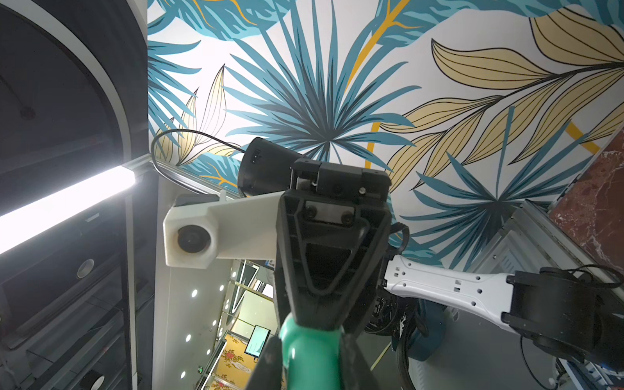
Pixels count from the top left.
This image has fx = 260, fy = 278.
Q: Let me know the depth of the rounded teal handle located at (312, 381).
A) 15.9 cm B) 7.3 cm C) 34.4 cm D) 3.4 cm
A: B
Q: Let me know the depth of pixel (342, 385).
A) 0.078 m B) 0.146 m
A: A
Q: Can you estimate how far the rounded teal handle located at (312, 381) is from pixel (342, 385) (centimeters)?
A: 1.2 cm
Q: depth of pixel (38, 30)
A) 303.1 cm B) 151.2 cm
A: B
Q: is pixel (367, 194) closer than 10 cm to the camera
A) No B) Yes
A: A
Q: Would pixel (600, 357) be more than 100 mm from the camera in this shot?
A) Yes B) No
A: A
